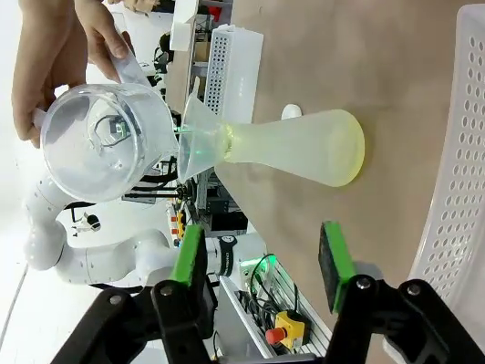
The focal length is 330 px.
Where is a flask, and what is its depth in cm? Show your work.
Position in the image: (296, 145)
Opposite edges: (224, 148), (365, 148)
Apparent size = 365 - 224 = 141 px
Actual size ≈ 17.2 cm
Depth = focal length × actual size / apparent size = 330 × 17.2 / 141 = 40.3 cm
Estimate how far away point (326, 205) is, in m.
0.48
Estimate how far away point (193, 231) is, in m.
0.14
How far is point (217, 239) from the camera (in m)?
0.96
